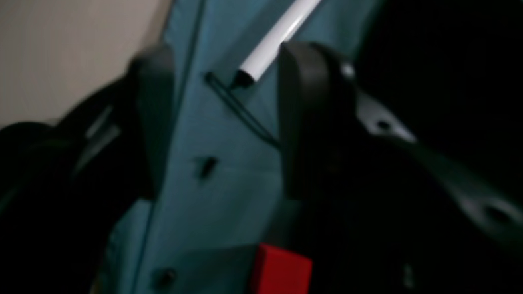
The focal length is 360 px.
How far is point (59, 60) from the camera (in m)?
0.259
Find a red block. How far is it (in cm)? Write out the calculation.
Pixel: (279, 283)
Opposite edges: (253, 271), (309, 284)
Apparent span = √((309 - 253)² + (284 - 271)²) = 57 px
True span ≈ 3.5 cm
Distance from the camera = focal length × true span / apparent span = 360 × 3.5 / 57 = 22.1 cm
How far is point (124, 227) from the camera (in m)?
0.234
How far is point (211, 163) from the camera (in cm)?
25.7
